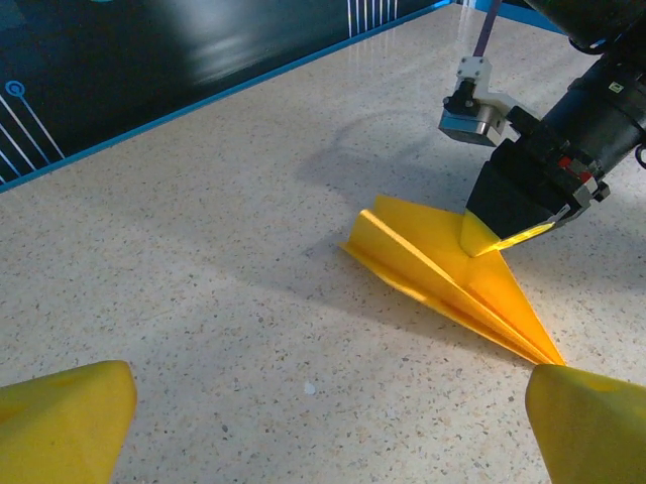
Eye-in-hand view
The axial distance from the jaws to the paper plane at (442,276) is 0.177 m.
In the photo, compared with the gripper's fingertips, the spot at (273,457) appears lower.
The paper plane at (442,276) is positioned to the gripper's right.
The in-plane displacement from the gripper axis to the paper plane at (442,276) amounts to 0.083 m to the right and 0.080 m down.
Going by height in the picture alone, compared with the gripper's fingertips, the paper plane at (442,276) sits higher.
